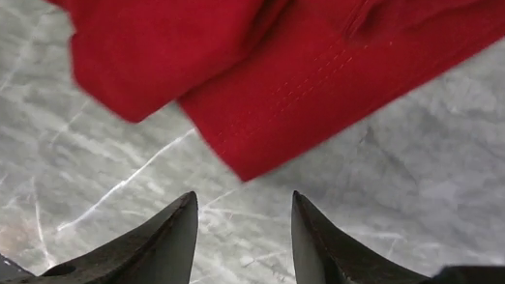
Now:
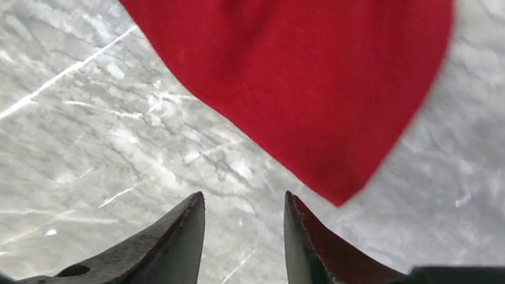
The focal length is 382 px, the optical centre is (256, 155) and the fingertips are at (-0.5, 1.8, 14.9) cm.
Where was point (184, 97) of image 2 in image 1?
[224, 210]
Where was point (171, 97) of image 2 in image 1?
[212, 210]
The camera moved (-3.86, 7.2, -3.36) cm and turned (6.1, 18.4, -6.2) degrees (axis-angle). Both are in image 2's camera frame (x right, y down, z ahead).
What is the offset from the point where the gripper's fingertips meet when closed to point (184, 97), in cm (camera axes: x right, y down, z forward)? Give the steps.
In image 1: (224, 210)
Lens distortion: small
Without the rotation = (224, 210) rotated by (-6.1, -18.4, 6.2) degrees = (81, 248)
Shift in y = 248 − 97 = 151 px
Pixels from centre = 248 − 155 = 93 px
Depth = (focal length × move down − pixels from centre × move ahead) / shift = (382 × 7.2 − 93 × (-3.36)) / 151 = (2750.4 − (-312.48)) / 151 = 3062.88 / 151 = 20.3 cm
Right of the camera = (x − centre x) × depth / focal length = (184 − 256) × 20.3 / 382 = -3.8 cm
Down from the camera = (y − centre y) × depth / focal length = (97 − 155) × 20.3 / 382 = -3.1 cm
From the fingertips = (right, down, depth) − fingertips = (-3.8, -3.1, 20.3) − (-0.5, 1.8, 14.9) = (-3.3, -4.9, 5.4) cm
Between the fingers? no
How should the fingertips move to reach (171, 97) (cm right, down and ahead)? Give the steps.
In image 1: (212, 210)
Lens distortion: small
Without the rotation = (212, 210) rotated by (-6.1, -18.4, 6.2) degrees = (67, 247)
Shift in y = 247 − 97 = 150 px
Pixels from centre = 247 − 155 = 92 px
Depth = (focal length × move down − pixels from centre × move ahead) / shift = (382 × 7.2 − 92 × (-3.36)) / 150 = (2750.4 − (-309.12)) / 150 = 3059.52 / 150 = 20.4 cm
Right of the camera = (x − centre x) × depth / focal length = (171 − 256) × 20.4 / 382 = -4.5 cm
Down from the camera = (y − centre y) × depth / focal length = (97 − 155) × 20.4 / 382 = -3.1 cm
From the fingertips = (right, down, depth) − fingertips = (-4.5, -3.1, 20.4) − (-0.5, 1.8, 14.9) = (-4.0, -4.9, 5.5) cm
Between the fingers? no
